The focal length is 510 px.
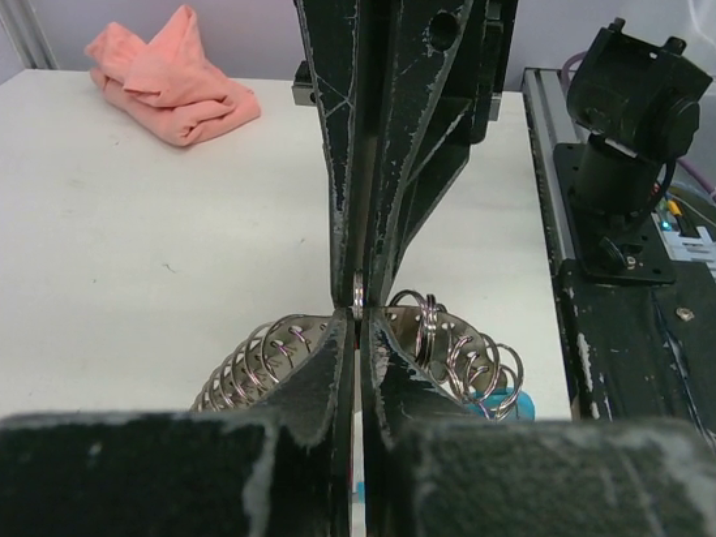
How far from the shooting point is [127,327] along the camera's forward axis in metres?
0.376

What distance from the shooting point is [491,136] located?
557 millimetres

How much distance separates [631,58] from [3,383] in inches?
19.01

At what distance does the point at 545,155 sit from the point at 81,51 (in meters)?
0.691

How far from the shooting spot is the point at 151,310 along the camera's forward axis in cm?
38.7

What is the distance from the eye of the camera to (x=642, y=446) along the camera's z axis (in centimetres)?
3.2

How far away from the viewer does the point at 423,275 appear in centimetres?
40.5

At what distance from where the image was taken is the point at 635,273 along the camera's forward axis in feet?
1.264

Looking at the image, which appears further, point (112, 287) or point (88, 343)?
point (112, 287)

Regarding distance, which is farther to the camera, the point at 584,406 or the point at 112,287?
the point at 112,287

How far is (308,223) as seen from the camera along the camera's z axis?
45.6cm

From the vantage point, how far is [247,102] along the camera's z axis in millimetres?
586

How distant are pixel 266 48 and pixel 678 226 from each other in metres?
0.559

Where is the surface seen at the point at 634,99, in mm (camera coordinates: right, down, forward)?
(191, -117, 342)

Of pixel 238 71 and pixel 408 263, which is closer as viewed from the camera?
pixel 408 263

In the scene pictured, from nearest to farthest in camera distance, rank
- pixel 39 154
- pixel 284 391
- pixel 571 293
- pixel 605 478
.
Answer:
pixel 605 478 → pixel 284 391 → pixel 571 293 → pixel 39 154

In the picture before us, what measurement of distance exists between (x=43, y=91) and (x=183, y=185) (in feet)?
1.099

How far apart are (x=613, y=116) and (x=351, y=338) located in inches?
12.90

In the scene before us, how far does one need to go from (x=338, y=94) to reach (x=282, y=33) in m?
0.620

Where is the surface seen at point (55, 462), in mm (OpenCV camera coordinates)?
(-19, 12, 32)

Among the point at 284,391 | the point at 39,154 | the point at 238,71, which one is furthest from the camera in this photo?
the point at 238,71

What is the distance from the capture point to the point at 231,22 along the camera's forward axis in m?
0.686

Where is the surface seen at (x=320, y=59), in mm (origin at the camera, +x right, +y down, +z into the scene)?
(-10, -57, 137)
